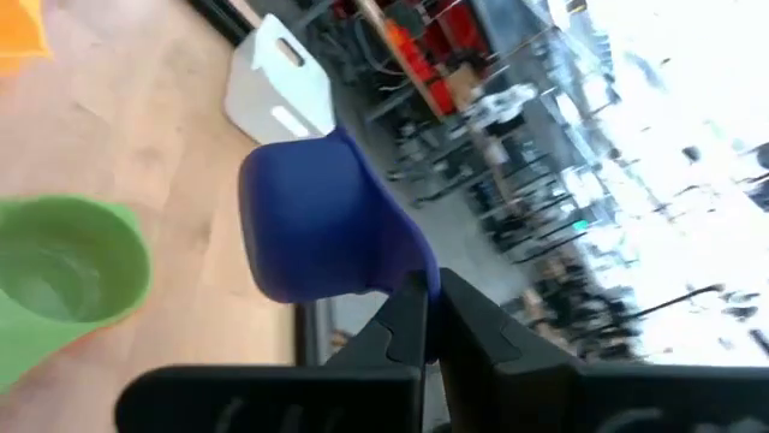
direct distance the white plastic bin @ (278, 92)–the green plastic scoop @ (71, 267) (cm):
30.1
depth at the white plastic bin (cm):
46.9
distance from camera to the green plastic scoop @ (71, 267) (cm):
23.9
